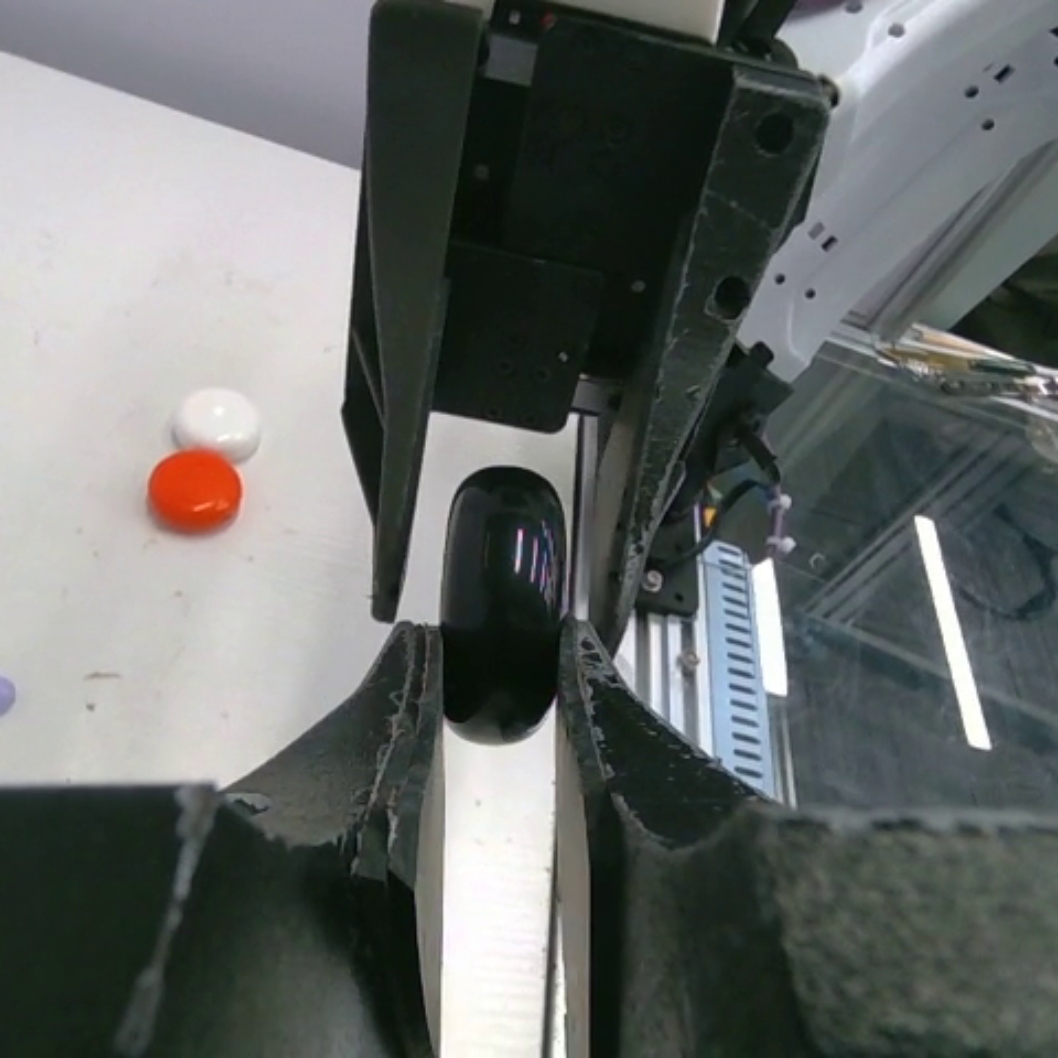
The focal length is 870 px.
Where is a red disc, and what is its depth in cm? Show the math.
Pixel: (192, 486)
Edges: (148, 491), (241, 491)
Span in pixels = 241 − 148 = 93 px
True span ≈ 4.8 cm
Distance = focal length × true span ÷ span in pixels = 870 × 4.8 ÷ 93 = 44.9 cm
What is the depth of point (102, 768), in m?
0.39
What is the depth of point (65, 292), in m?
0.54
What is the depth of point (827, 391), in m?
0.75
